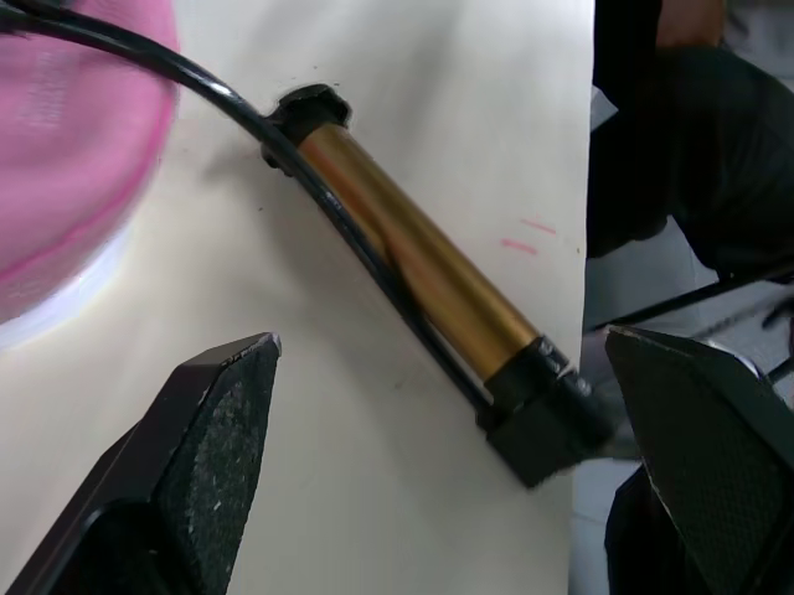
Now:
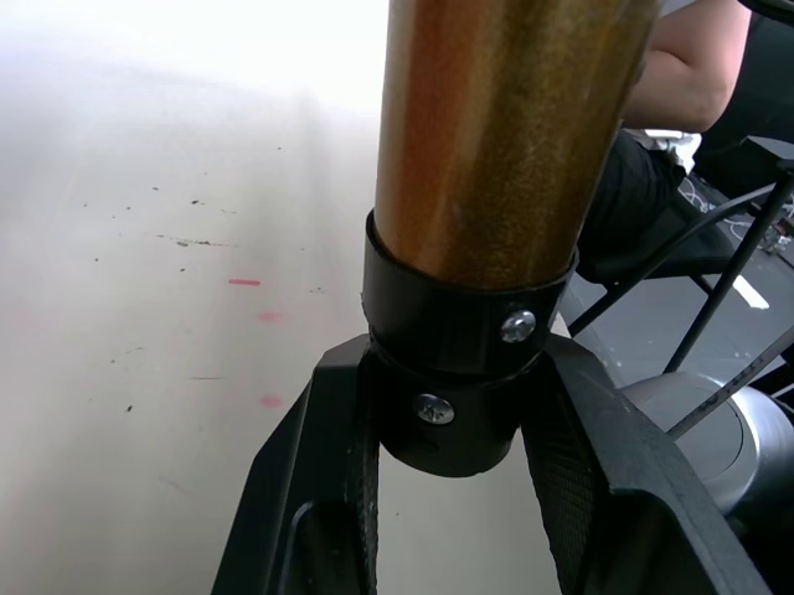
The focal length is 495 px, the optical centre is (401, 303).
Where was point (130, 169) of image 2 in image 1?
[294, 49]
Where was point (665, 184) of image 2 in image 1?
out of view
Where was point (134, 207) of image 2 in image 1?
[289, 80]
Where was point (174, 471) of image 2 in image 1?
[269, 254]
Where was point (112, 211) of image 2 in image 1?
[274, 80]
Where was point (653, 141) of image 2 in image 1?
out of view
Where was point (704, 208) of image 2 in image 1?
out of view
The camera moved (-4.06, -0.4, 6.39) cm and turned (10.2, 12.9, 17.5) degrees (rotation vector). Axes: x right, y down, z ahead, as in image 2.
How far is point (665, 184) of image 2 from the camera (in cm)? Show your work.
Same point in image 1: out of view, so can't triangulate
Estimated depth ≈ 83.2 cm
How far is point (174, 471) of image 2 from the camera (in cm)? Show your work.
Same point in image 1: (269, 254)
Lens distortion: small
With the camera's turn undone = (269, 254) rotated by (-10.2, -12.9, -17.5) degrees = (144, 405)
Shift in y = 405 - 471 = -66 px
Pixels from centre = 405 - 303 = 102 px
Depth = (focal length * move down - pixels from centre * move ahead) / shift = (495 * (-0.4) - 102 * 6.39) / (-66) = (-198 - 651.78) / (-66) = -849.78 / (-66) = 12.9 cm
